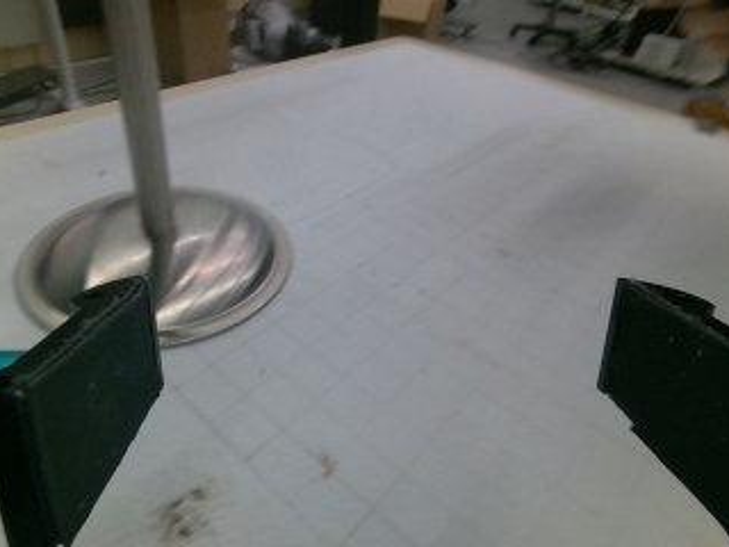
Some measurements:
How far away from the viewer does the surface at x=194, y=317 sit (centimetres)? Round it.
24cm
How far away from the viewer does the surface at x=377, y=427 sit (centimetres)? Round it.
21cm
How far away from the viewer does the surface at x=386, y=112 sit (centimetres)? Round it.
49cm
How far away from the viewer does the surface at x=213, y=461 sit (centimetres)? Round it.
19cm
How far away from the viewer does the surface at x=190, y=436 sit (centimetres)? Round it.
19cm
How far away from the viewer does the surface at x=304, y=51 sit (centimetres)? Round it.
236cm
